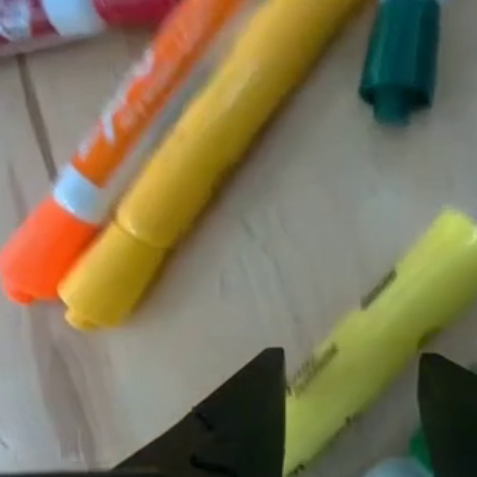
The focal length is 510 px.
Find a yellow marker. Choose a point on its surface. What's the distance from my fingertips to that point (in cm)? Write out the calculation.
Where the fingertips would meet: pixel (358, 373), depth ~ 11.0 cm
Yellow marker: pixel (385, 331), depth ~ 11.4 cm
Forward = object depth - fingertip depth = 11.4 - 11.0 = 0.4 cm
Right of the fingertips ~ 0.7 cm
Down from the fingertips ~ -0.9 cm
Straight-line distance = sqrt(forward**2 + right**2 + down**2) = sqrt(0.4**2 + 0.7**2 + (-0.9)**2) = 1.2 cm
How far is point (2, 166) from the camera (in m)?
0.151
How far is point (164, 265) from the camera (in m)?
0.139
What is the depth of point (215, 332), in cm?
13.5
